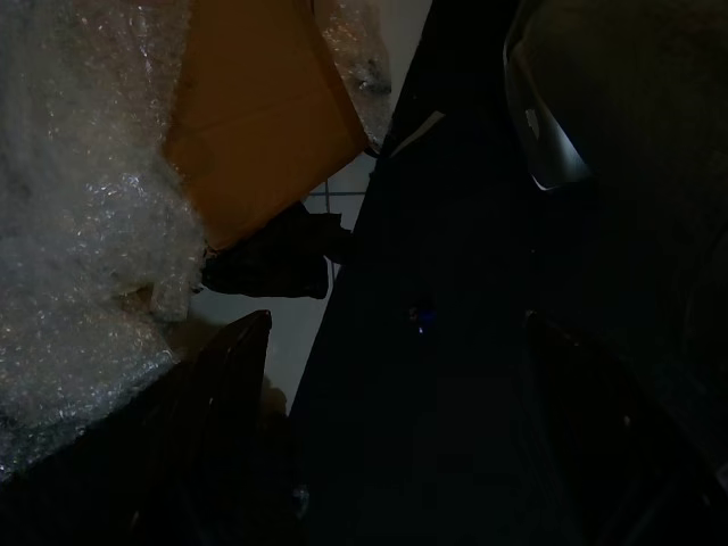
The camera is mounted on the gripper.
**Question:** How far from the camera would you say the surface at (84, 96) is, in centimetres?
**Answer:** approximately 23.4 cm

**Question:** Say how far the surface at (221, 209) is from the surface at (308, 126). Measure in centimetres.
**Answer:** approximately 14.9 cm

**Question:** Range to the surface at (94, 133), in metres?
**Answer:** approximately 0.239 m

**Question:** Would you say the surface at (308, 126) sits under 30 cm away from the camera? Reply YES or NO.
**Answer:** NO

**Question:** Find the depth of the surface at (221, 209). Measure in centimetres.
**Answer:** approximately 33.3 cm

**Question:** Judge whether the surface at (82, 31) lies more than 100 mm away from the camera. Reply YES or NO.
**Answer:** YES

